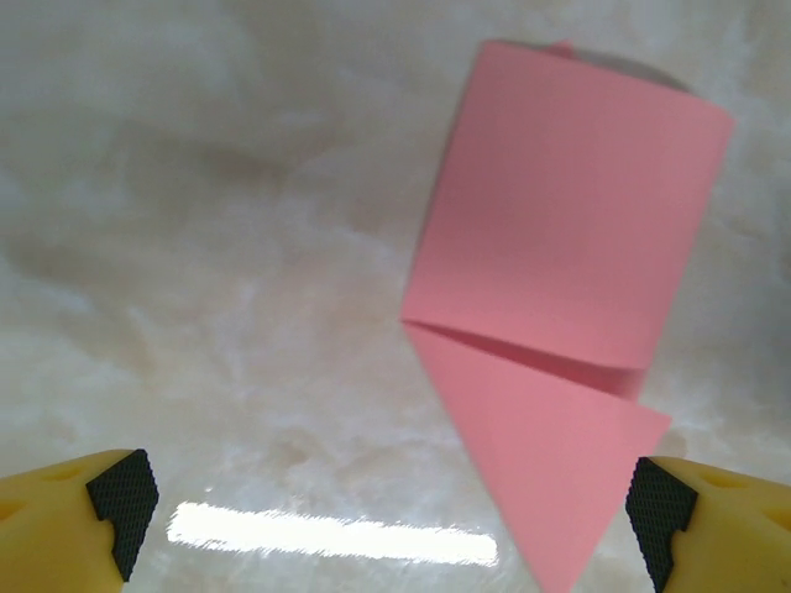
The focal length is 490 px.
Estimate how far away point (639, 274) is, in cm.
19.1
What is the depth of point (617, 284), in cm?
18.8
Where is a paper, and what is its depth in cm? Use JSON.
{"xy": [577, 176], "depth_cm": 17.9}
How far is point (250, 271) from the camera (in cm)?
15.1
